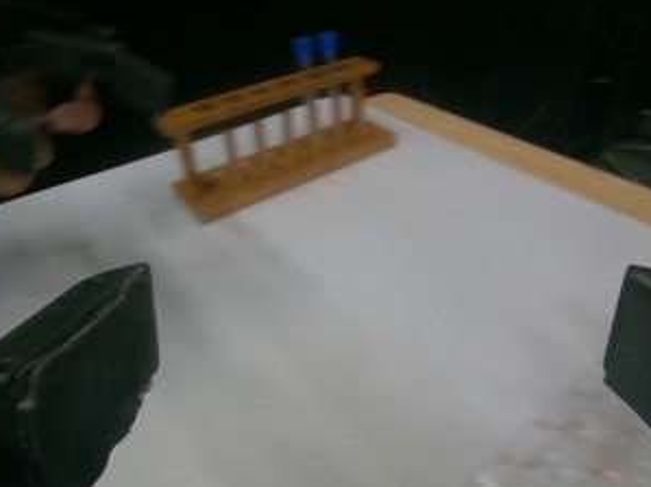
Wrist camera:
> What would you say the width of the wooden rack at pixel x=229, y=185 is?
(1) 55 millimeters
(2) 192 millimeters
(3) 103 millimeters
(3)
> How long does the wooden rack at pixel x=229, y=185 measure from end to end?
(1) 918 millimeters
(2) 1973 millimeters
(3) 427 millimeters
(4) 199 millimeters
(4)
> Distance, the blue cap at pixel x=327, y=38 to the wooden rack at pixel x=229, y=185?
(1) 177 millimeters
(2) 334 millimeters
(1)
